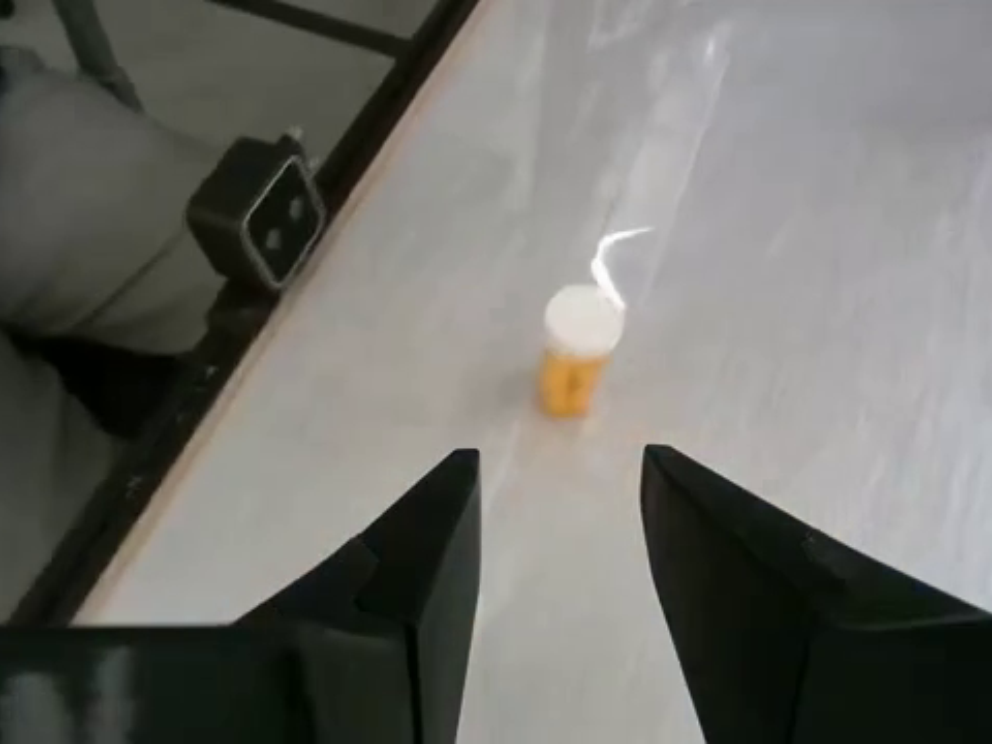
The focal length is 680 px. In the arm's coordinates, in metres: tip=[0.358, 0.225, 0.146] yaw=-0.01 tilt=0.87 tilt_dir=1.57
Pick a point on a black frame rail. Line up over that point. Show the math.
Black frame rail: at (240, 311)
Where the gripper would land: (544, 623)
Offset right in the picture ~ -0.124 m
Offset up in the picture ~ 0.119 m
Picture right, in the arm's axes = (cos(yaw), sin(yaw)) = (cos(-0.01), sin(-0.01)) = (1.000, -0.010)
Picture up, in the arm's axes = (-sin(yaw), cos(yaw)) = (0.010, 1.000)
Move = offset right * picture right + offset up * picture up = -0.124 * (1.000, -0.010) + 0.119 * (0.010, 1.000) = (-0.123, 0.120) m
New position = tip + move = (0.358, 0.225) + (-0.123, 0.120) = (0.235, 0.345) m
Distance to move = sqrt((-0.123)**2 + 0.120**2) = 0.172 m
Lined up to begin with (within 0.02 m)? 0.172 >= 0.02, so no
